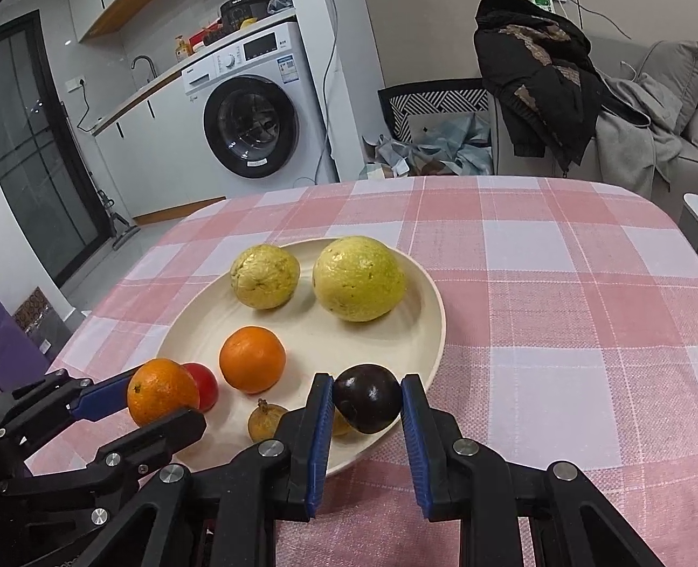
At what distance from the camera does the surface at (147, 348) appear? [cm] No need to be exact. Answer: ~27 cm
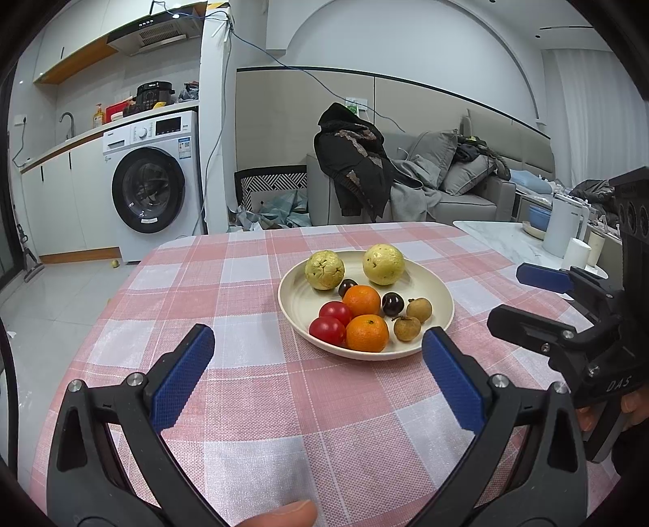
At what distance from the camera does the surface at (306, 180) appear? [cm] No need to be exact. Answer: ~206 cm
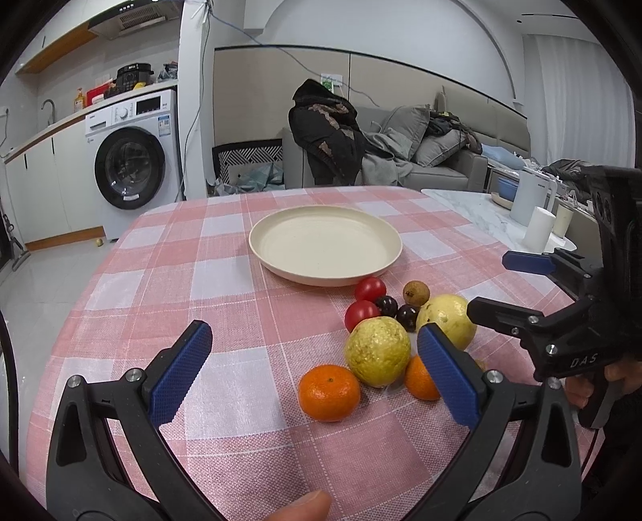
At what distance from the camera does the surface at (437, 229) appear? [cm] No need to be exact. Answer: ~44 cm
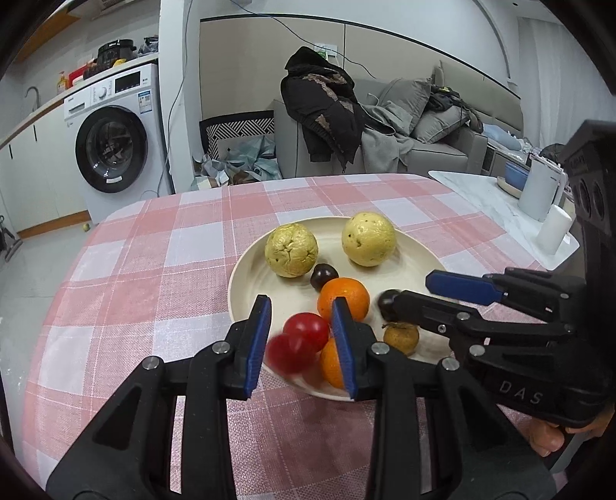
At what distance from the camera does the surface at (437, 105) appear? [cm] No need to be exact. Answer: ~139 cm
